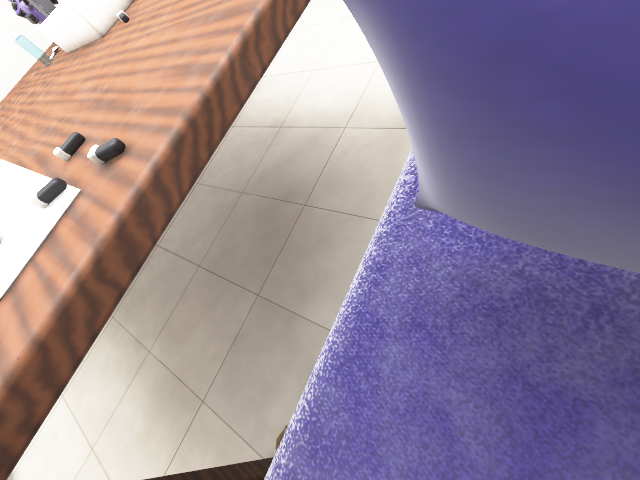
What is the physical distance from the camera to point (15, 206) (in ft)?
1.694

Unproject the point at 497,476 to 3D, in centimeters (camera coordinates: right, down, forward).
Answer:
(14.0, 18.7, 24.6)

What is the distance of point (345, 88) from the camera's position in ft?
4.878

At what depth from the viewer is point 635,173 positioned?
11.3 centimetres

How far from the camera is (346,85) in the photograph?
1.494 metres

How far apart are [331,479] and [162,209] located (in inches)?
13.39

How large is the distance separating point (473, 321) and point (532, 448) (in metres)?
0.104

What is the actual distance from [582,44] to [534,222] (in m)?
0.097

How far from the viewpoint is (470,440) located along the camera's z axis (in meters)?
0.263

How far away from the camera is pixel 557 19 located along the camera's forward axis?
10.2 centimetres

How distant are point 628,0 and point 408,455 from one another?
0.323 m

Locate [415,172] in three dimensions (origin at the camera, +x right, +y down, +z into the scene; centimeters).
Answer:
(12.7, -9.0, 41.4)

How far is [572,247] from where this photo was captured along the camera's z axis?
177mm

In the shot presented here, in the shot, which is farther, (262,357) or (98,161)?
(262,357)

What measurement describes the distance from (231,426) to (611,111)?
1.142 meters

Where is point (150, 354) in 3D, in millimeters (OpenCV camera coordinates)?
(-706, 477, 1298)

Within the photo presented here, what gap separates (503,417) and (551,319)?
9.4 centimetres

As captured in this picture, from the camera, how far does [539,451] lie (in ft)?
0.791

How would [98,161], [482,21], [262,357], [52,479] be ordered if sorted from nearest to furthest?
[482,21], [98,161], [262,357], [52,479]

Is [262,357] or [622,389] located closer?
[622,389]

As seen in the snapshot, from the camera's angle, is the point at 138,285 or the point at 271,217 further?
the point at 138,285

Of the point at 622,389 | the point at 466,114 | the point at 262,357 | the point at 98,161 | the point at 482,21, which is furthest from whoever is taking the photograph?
the point at 262,357

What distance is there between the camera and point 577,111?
0.368 ft
